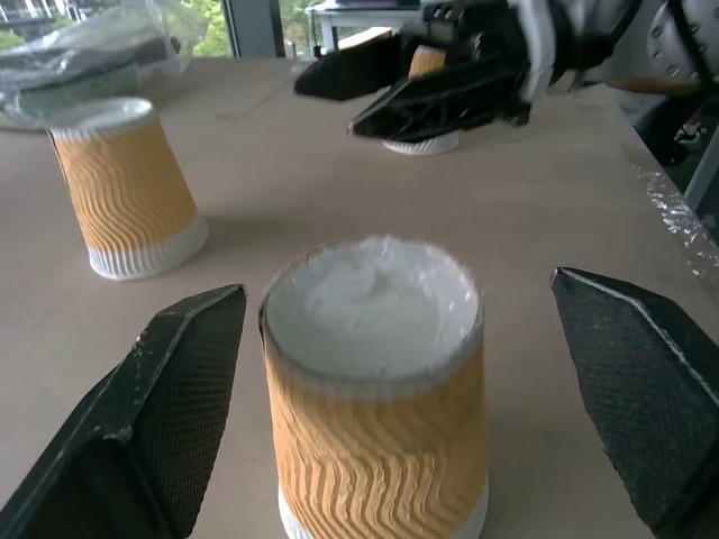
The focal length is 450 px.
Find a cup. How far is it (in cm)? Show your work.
Position in the image: (143, 227)
Endpoints: (73, 203), (178, 170)
Size in the image = √((178 - 73)² + (203 - 170)²) = 110 px
Real size ≈ 6.0 cm
Distance from the camera = focal length · real size / size in the image = 450 · 6.0 / 110 = 24.5 cm
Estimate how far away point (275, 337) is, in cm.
9.8
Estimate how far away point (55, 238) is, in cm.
29.6
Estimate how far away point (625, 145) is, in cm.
37.2
